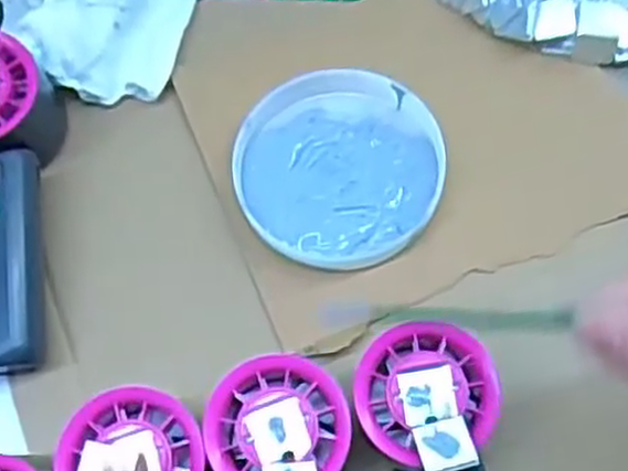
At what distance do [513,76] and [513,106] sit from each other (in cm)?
1.7

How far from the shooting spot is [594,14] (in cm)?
42.1

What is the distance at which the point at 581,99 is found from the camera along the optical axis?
1.407ft

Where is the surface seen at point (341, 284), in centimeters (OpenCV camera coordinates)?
(1.3, 2.3, 39.7)

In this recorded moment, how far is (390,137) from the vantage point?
0.419 metres

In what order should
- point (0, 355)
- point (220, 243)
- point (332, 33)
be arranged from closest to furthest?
point (0, 355)
point (220, 243)
point (332, 33)

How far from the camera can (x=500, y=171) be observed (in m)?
0.422

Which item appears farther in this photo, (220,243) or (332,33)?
(332,33)

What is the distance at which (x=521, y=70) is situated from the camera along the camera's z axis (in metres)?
0.436

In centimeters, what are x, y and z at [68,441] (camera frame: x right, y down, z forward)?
(-9.5, 8.0, 32.4)

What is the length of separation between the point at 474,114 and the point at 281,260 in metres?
0.127

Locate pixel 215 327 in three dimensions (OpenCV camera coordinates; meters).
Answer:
(-0.047, 0.044, 0.396)

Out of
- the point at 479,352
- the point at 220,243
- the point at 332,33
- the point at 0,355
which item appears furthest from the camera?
the point at 332,33

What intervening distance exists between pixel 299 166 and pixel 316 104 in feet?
0.115

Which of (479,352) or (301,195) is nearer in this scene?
(479,352)

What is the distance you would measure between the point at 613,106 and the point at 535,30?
2.20 inches

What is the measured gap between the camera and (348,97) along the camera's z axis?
16.77 inches

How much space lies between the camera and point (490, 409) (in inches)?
12.85

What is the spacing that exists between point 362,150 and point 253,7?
0.358 feet

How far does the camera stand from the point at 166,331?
39.7 cm

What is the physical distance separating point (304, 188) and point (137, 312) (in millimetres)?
100

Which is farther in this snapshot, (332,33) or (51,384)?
(332,33)

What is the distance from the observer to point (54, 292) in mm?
405
